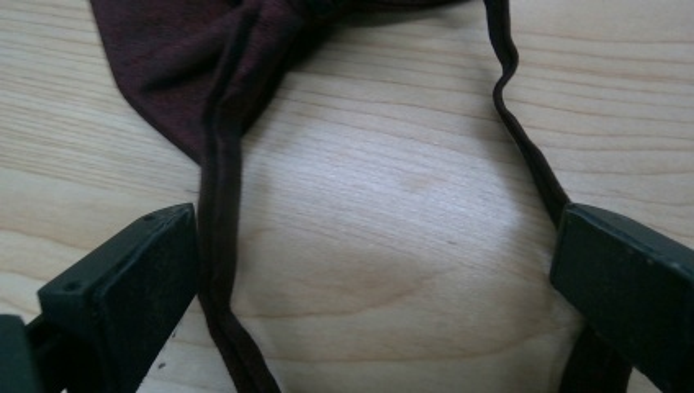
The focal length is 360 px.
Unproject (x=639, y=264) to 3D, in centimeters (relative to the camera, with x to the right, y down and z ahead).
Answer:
(5.3, 1.2, 6.3)

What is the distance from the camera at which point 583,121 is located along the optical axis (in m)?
0.11

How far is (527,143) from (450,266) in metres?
0.04

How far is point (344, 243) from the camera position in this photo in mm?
105

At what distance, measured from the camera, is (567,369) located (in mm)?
94

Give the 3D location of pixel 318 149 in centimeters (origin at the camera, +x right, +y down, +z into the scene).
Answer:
(-0.9, -1.4, 11.0)

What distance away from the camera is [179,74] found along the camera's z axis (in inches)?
4.38

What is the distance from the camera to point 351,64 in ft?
0.38

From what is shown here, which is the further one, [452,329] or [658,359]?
[452,329]

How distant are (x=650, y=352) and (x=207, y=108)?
11.0 cm

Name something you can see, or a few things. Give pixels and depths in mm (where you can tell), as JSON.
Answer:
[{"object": "strap", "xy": [218, 246], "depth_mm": 92}, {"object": "bow tie", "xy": [213, 56]}]

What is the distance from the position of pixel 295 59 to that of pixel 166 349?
0.10 meters

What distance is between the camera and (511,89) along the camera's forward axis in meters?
0.11

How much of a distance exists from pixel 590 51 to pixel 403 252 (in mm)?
86

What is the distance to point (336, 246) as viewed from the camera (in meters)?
0.10

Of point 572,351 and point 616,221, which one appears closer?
point 616,221

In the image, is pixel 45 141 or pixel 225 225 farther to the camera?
pixel 45 141

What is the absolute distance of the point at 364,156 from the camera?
0.11 meters
